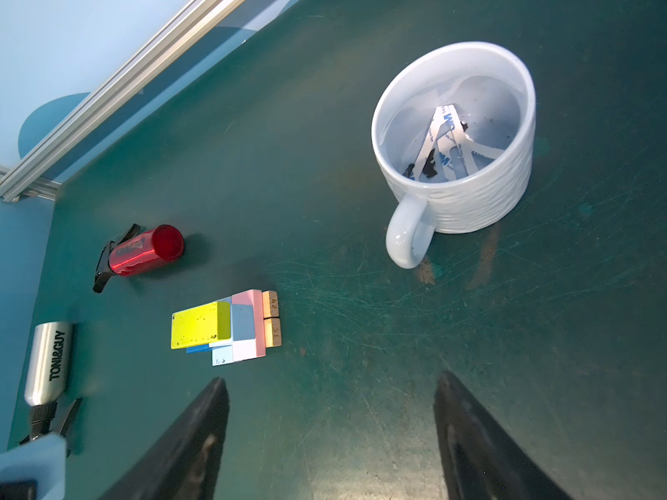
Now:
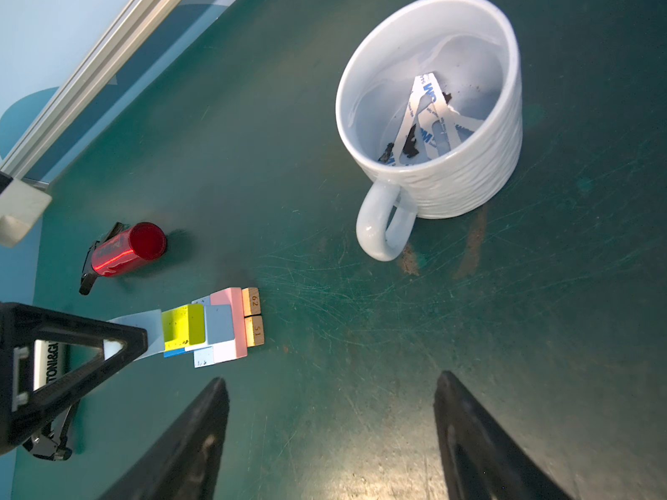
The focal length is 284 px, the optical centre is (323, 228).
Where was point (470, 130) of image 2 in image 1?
[485, 157]
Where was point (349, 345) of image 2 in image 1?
[366, 348]
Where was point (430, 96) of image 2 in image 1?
[449, 124]
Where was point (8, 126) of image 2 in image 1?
[32, 128]
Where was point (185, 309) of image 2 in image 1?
[212, 306]
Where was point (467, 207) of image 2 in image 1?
[481, 224]
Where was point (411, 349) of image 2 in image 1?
[426, 353]
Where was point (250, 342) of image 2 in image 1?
[269, 343]
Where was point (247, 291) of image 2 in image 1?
[267, 294]
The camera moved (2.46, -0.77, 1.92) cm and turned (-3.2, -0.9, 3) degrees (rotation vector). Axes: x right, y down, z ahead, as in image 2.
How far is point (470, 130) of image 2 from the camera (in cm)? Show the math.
Match in image 1: (485, 157)
Lens distortion: small
Without the rotation = (485, 157) rotated by (3.2, 0.9, -3) degrees = (489, 130)
Parallax in x = 489 − 470 = 19 px
Pixels from centre = 489 − 323 = 166 px
Depth = (focal length × move right − pixels from centre × move ahead) ÷ parallax = (284 × 2.46 − 166 × 1.92) ÷ 19 = (698.64 − 318.72) ÷ 19 = 379.92 ÷ 19 = 20.0 cm
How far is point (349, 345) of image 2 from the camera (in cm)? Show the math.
Match in image 1: (366, 348)
Lens distortion: small, but non-square pixels can throw off triangulation
Estimated depth ≈ 23.0 cm
